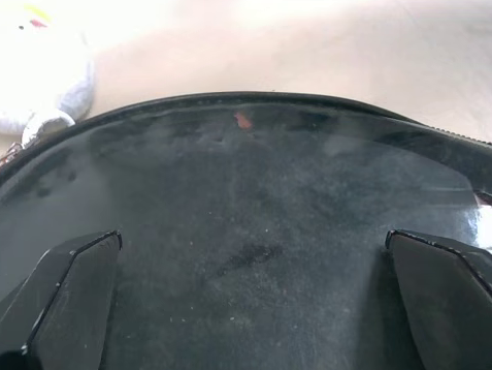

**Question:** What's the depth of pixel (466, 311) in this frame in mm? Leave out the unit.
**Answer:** 72

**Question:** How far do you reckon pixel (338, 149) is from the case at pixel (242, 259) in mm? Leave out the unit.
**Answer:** 51

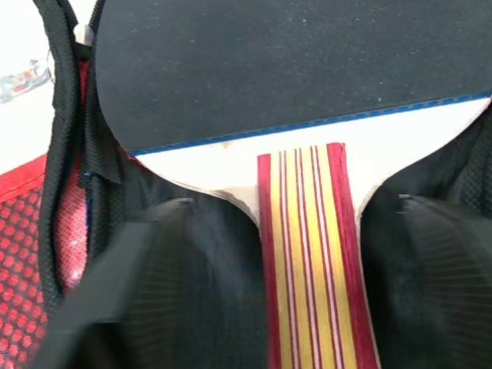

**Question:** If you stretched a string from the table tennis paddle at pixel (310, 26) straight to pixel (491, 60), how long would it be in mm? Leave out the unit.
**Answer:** 62

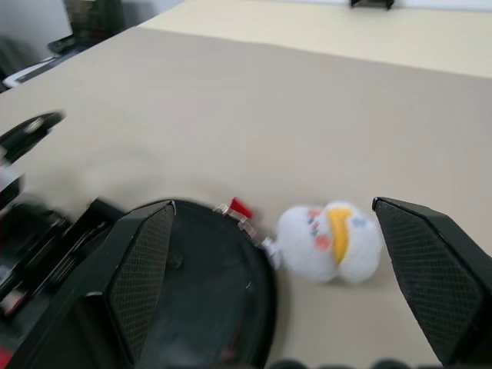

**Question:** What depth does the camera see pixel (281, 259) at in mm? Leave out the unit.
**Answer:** 215

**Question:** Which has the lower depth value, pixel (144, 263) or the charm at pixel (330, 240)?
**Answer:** pixel (144, 263)

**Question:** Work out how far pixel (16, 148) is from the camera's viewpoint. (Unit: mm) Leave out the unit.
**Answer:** 181

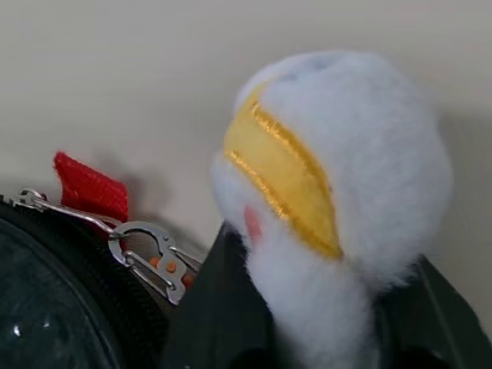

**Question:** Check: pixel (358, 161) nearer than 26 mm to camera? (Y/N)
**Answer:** N

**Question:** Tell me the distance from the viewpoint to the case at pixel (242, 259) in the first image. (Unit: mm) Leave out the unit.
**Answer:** 108

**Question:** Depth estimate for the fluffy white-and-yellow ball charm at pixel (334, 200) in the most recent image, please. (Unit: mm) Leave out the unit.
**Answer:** 63

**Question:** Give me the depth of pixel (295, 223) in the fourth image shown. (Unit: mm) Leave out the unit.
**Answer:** 65

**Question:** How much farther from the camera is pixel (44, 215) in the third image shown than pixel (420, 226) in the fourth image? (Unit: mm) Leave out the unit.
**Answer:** 140

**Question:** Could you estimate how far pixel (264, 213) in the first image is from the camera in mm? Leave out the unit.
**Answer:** 118

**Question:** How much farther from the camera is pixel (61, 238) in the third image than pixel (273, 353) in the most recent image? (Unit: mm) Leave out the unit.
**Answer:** 146

